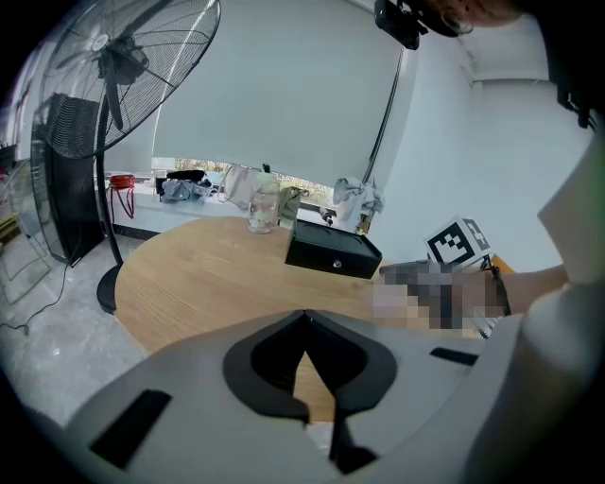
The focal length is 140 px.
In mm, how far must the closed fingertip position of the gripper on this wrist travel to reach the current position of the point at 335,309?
170

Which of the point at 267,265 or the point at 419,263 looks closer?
the point at 419,263

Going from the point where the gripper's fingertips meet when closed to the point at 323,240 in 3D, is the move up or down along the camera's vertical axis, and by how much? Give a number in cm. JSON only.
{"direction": "up", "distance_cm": 5.6}

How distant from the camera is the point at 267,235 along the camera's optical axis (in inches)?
17.57

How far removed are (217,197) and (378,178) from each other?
1216 millimetres

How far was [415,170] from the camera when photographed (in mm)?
902

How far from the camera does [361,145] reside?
100.0 centimetres

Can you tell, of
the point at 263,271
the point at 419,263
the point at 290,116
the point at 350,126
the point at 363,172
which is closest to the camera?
the point at 419,263

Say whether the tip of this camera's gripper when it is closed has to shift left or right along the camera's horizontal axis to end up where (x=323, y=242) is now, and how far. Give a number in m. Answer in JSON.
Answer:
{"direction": "right", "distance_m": 0.045}

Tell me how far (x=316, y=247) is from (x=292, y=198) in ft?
1.93

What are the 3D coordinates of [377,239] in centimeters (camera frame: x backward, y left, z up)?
(-115.6, -65.5, 1.9)

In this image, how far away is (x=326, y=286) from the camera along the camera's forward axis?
0.30m

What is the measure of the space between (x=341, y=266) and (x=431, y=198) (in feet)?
4.60

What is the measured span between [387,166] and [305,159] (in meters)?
0.63

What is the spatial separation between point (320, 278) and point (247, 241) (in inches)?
8.78

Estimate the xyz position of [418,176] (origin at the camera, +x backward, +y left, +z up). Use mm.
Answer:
(-928, -958, 542)

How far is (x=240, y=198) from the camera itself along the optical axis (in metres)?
0.81

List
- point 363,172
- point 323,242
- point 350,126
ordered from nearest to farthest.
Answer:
point 323,242 → point 350,126 → point 363,172

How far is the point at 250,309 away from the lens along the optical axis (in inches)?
8.15

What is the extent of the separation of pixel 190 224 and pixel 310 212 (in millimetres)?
922

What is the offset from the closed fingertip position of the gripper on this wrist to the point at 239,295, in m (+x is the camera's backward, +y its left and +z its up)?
(-0.115, 0.115, -0.039)

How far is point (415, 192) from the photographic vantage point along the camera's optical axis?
3.261 feet

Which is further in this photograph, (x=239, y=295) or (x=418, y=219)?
(x=418, y=219)

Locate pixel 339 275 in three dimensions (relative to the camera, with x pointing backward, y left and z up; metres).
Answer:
(-0.355, -0.097, -0.087)

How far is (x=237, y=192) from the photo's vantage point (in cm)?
80.5

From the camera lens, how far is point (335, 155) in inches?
39.91

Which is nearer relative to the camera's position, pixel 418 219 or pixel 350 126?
pixel 350 126
